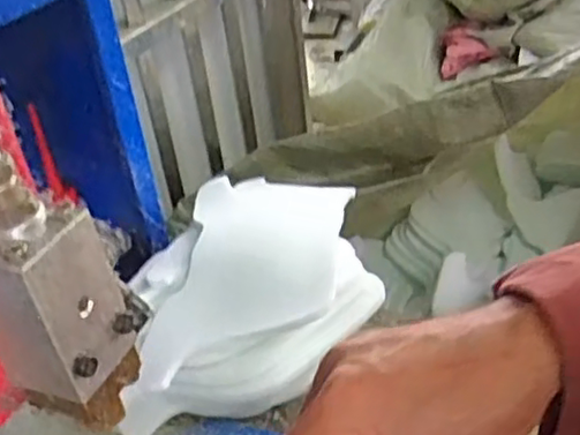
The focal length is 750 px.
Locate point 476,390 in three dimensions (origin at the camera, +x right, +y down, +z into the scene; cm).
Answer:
(7.3, 6.7, 28.4)

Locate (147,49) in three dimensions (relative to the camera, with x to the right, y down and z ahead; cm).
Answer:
(-15.7, -18.7, 85.6)

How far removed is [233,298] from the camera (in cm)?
56.0

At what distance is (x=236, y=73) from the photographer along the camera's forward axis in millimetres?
1079

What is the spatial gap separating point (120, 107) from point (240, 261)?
170 mm

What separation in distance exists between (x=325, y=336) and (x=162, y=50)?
46.0cm

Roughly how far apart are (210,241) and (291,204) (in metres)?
0.124

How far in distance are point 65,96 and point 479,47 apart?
5.642 feet

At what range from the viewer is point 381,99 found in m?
2.319

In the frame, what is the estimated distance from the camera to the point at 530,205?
105.1cm

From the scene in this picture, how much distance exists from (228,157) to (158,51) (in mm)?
259

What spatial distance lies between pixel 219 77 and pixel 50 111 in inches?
14.99

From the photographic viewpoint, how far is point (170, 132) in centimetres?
97.7

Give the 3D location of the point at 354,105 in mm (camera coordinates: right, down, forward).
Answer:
(207, -346, 2332)

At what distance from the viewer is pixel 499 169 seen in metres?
1.090

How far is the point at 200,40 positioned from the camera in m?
0.958

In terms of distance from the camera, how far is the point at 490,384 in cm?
28.3

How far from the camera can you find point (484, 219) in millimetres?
1076
